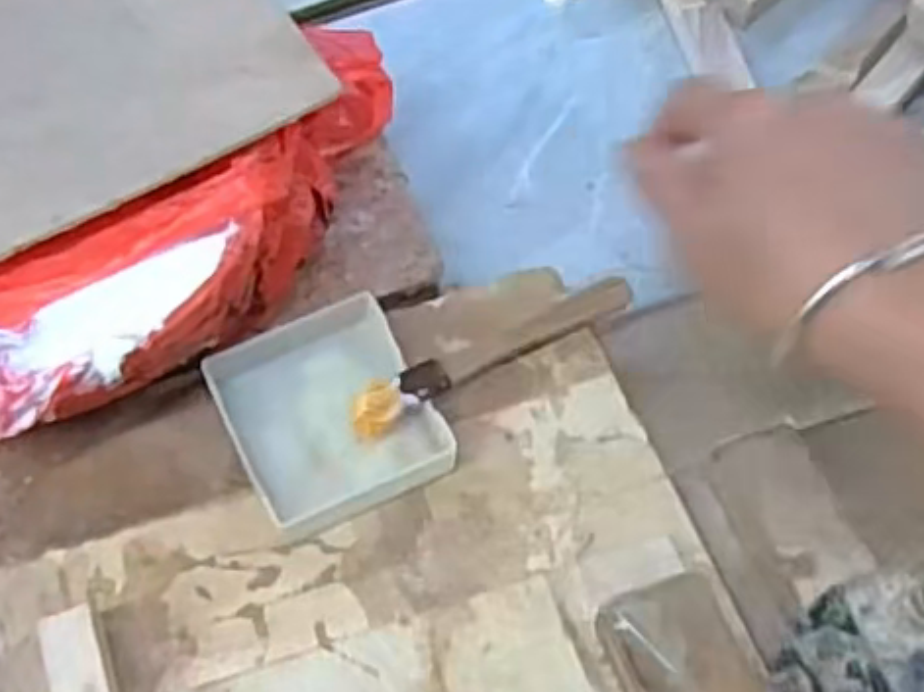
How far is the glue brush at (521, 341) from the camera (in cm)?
42.9
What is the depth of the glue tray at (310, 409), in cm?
42.2
